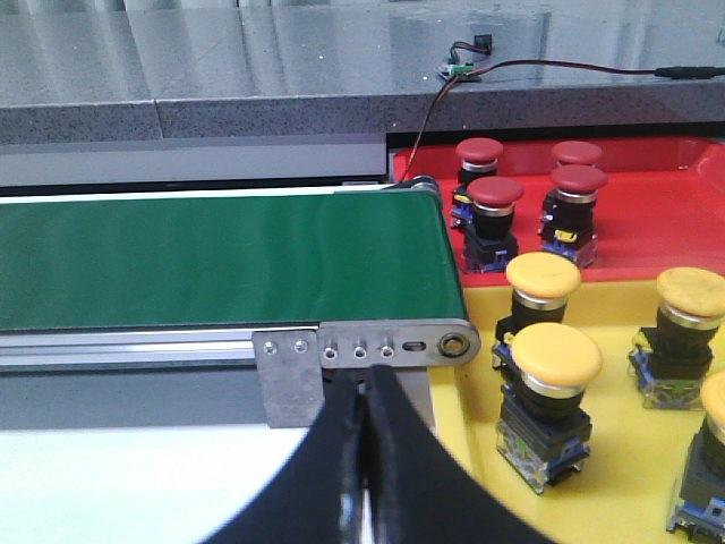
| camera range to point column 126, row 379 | 34.9 cm |
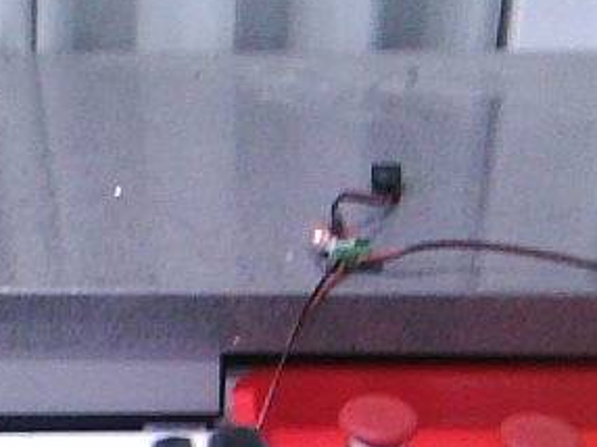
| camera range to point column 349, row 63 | 109.0 cm |
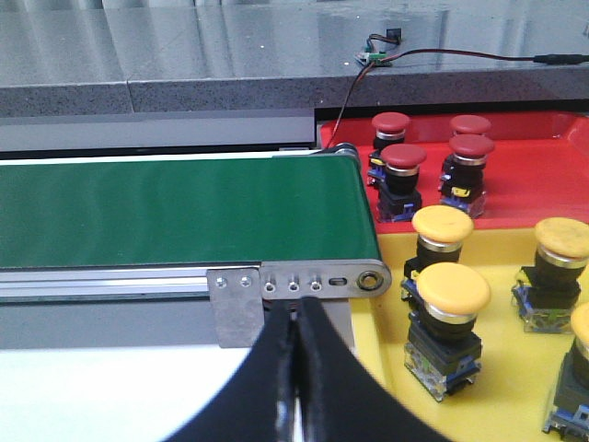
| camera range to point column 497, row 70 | 52.6 cm |
